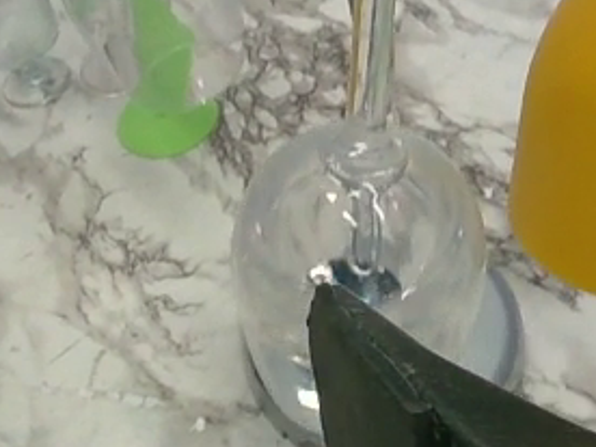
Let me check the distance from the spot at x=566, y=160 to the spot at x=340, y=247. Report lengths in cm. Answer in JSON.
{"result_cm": 7.3}
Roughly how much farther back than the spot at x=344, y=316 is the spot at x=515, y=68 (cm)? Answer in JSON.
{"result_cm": 47.3}
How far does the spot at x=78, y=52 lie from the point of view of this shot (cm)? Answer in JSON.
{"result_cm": 66.9}
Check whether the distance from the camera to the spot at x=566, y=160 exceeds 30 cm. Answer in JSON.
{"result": false}
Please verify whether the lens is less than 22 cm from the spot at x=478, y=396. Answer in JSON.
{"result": true}
